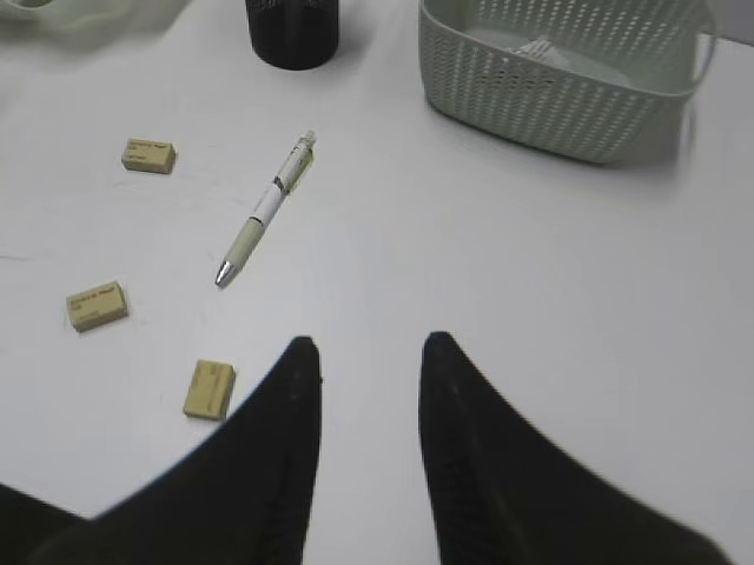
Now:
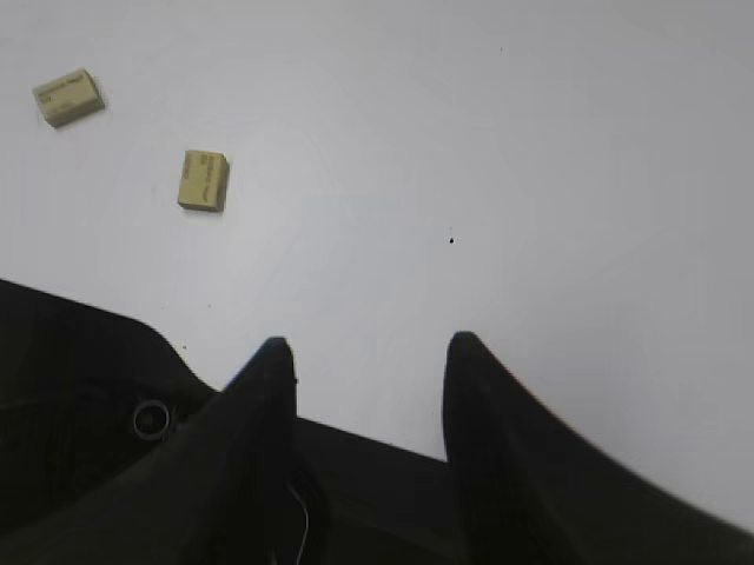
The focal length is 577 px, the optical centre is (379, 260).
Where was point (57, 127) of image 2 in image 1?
[81, 332]
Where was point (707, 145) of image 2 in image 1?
[683, 379]
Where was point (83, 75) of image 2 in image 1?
[114, 288]
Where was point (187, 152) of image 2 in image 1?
[199, 362]
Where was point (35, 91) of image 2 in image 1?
[68, 299]
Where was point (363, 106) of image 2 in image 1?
[365, 324]
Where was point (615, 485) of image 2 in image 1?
on the gripper
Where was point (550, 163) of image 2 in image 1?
[538, 387]
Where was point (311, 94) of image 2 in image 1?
[319, 312]
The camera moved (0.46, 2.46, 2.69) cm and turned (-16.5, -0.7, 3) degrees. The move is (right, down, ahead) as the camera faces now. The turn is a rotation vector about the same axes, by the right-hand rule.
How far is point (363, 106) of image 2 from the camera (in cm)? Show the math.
In image 1: (365, 324)
Lens distortion: small
With the camera's turn undone = (365, 324) rotated by (16.5, 0.7, -3) degrees = (371, 157)
Parallax in y = 157 - 106 = 51 px
Pixels from centre = 157 - 260 = -103 px
Depth = (focal length * move down - pixels from centre * move ahead) / parallax = (577 * 2.46 - (-103) * 2.69) / 51 = (1419.42 - (-277.07)) / 51 = 1696.49 / 51 = 33.3 cm
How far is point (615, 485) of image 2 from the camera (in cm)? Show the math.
In image 1: it moves with the camera, so can't triangulate
Depth by eye: about 7.0 cm
